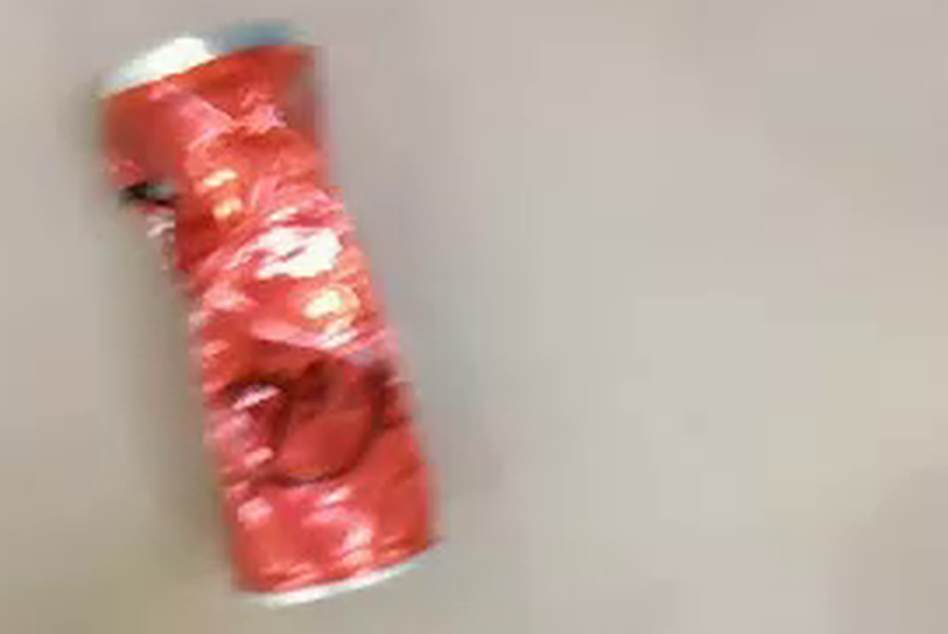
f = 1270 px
Question: So how long's the crushed red can (millimeters)?
Answer: approx. 130 millimeters

Question: Can the hand, opened 90 millimeters, get around the crushed red can? Yes or no?
Answer: yes

